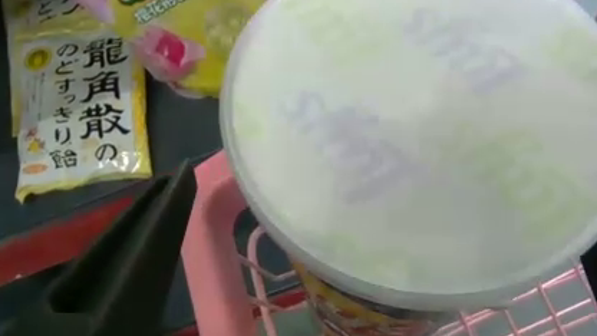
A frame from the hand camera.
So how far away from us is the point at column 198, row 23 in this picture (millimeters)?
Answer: 390mm
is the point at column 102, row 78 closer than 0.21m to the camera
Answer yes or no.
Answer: no
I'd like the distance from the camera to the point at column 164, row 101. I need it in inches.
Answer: 18.6in
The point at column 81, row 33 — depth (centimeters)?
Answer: 49.8cm
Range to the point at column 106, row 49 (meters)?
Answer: 0.485m
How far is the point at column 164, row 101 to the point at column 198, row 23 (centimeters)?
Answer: 10.9cm
